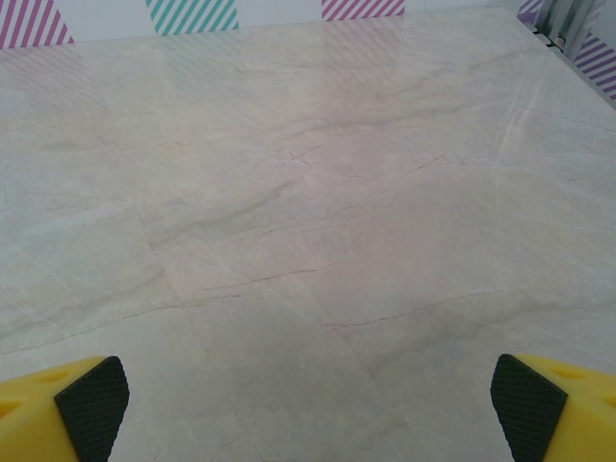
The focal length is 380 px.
What's the extra depth of pixel 523,127 beyond pixel 374,403 in millimeters? Answer: 113
What's the extra depth of pixel 507,22 beyond pixel 498,367 in millimeters? Answer: 288
What's the extra depth of pixel 298,22 beyond pixel 239,427 in millimeters? Answer: 246
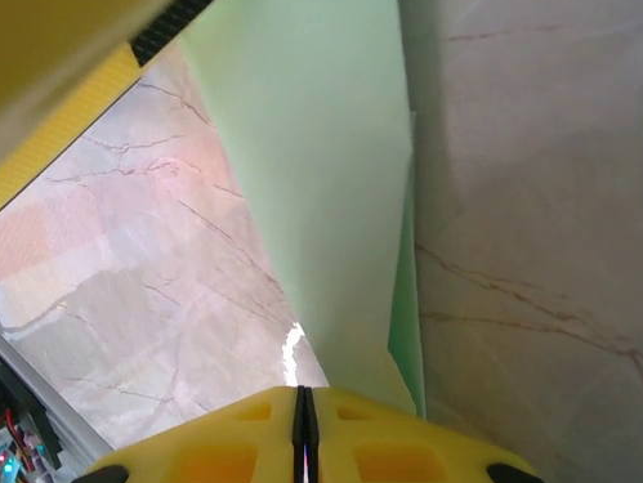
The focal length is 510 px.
What's the extra depth of pixel 146,219 beyond pixel 239,63 in millimeters? Answer: 47
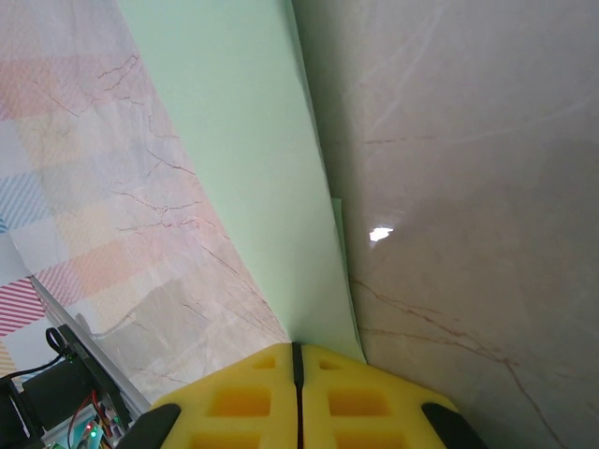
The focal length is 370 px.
What's the extra depth of pixel 40,149 beyond pixel 223,311 in millimeters? Answer: 94
